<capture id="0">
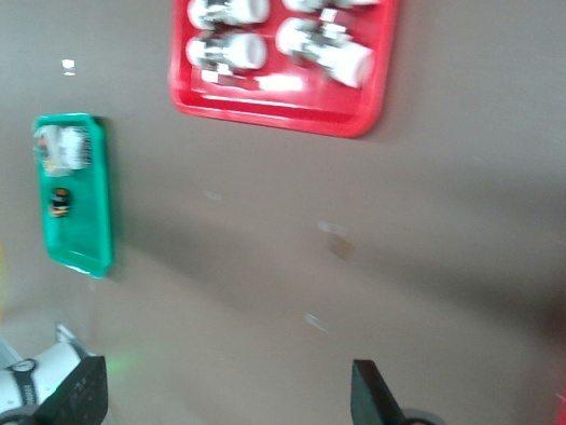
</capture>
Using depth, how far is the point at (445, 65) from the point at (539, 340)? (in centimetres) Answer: 27.3 cm
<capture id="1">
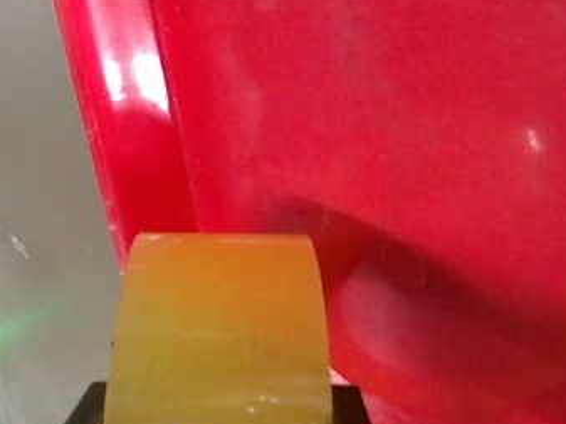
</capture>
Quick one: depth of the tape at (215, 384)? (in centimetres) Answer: 14.5 cm
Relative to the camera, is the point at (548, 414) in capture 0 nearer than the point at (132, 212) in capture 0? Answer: yes
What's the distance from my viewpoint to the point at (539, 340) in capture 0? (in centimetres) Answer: 39.5 cm
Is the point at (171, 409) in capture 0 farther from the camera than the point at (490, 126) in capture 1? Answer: yes
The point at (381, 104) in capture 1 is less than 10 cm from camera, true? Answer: no
